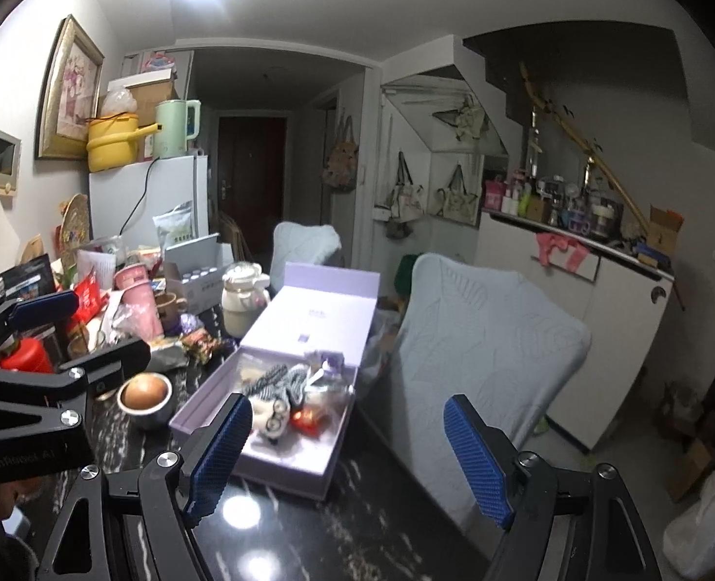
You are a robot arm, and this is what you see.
### How far off is the point at (236, 219) from whoever took this picture (m)?
3.70 m.

### Say which is more distant from the camera: the point at (404, 76) or the point at (366, 514).
The point at (404, 76).

### Given the point at (571, 401) and the point at (358, 161), return the one farther from the camera.
The point at (358, 161).

